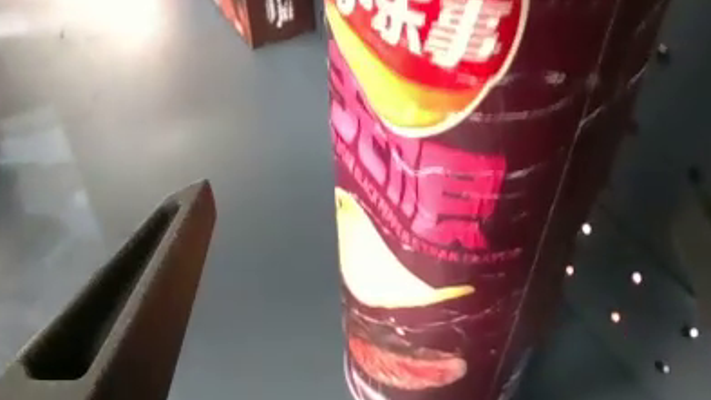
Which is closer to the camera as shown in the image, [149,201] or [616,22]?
[616,22]

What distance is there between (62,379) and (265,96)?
0.266 meters

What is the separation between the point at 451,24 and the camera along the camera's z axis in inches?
3.56

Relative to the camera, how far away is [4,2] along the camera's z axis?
1.327 ft

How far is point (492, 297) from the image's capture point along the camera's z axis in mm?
138

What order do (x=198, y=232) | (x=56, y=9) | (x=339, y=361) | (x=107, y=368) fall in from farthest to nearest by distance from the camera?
(x=56, y=9) > (x=339, y=361) > (x=198, y=232) > (x=107, y=368)

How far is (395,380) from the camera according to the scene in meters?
0.177

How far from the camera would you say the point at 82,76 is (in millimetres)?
351

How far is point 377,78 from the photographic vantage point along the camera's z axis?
0.352ft

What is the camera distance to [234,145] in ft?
1.023

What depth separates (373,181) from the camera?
0.417ft

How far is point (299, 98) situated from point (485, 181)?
23.4 centimetres

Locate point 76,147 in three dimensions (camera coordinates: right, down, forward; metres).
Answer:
(-0.141, -0.026, 0.314)

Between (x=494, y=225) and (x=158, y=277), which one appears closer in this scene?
(x=158, y=277)

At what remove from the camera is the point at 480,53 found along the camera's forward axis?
9.2 centimetres

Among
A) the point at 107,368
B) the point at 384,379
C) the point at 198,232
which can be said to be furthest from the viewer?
the point at 384,379

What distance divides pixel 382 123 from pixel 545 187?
3.4 centimetres

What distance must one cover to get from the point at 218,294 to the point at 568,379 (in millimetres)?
149

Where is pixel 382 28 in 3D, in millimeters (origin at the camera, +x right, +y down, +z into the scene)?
(5, -28, 98)

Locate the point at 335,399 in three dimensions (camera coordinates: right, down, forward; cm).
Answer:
(-0.7, 7.7, 22.6)

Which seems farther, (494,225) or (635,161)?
(635,161)

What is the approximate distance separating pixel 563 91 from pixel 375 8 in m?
0.034

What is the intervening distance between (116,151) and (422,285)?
224 millimetres
